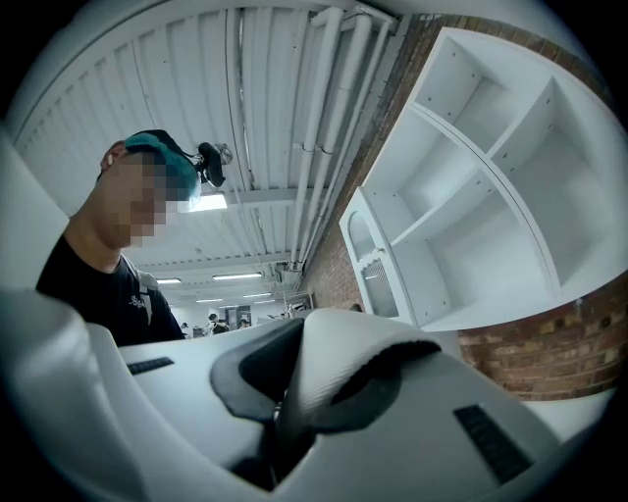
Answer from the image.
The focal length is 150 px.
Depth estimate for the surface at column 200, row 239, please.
242.3 centimetres
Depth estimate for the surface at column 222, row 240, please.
260.4 centimetres
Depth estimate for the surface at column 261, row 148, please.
132.4 centimetres
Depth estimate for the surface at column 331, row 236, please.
199.9 centimetres
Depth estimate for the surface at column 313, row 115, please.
78.8 centimetres
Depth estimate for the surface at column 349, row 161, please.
124.2 centimetres
